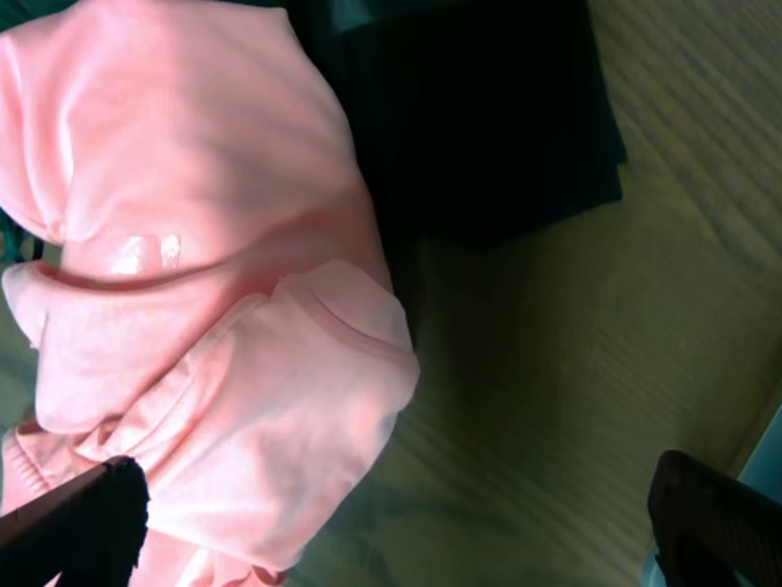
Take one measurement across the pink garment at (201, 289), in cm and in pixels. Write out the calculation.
True span ≈ 13.1 cm
Opposite edges: (11, 308), (387, 272)
Span in the image = √((387 - 11)² + (308 - 272)²) = 378 px
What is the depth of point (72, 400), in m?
0.175
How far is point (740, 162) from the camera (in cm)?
27.8
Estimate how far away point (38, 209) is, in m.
0.173
